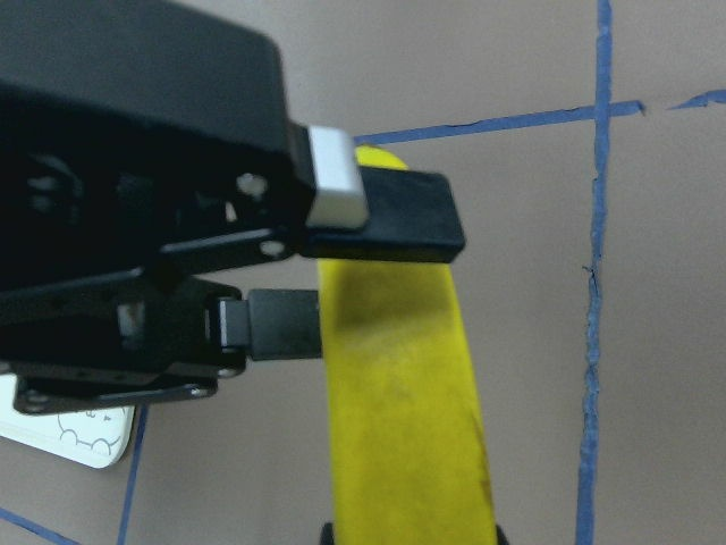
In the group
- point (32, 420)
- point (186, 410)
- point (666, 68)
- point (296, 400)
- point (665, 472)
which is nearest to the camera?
point (665, 472)

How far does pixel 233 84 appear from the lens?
0.277 feet

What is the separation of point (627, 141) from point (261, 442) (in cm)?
35.5

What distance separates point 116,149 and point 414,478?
0.09 meters

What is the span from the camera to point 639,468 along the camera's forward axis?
30.5cm

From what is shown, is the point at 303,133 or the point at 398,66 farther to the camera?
the point at 398,66

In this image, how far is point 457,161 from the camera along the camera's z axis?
400 mm

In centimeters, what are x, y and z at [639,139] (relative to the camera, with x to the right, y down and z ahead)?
(17.9, -8.6, 34.1)

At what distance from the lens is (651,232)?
326 mm

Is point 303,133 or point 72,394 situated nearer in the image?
point 303,133

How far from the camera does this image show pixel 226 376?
0.577ft

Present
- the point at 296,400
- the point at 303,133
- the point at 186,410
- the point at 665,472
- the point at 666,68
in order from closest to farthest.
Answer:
the point at 303,133, the point at 665,472, the point at 666,68, the point at 296,400, the point at 186,410

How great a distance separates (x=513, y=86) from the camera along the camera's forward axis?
39.0 centimetres

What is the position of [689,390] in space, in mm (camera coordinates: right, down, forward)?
(187, 69, 301)

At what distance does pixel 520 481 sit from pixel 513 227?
6.64 inches

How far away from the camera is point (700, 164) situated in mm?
321

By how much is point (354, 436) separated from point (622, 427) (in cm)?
25.0

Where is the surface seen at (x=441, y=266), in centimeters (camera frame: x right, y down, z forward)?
(2.0, -0.1, 13.9)

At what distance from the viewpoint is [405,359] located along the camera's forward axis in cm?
12.9

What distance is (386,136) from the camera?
43.6 centimetres

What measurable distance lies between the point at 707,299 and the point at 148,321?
30.3 cm

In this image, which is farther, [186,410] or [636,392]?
[186,410]

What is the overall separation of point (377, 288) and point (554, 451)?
24.9 centimetres
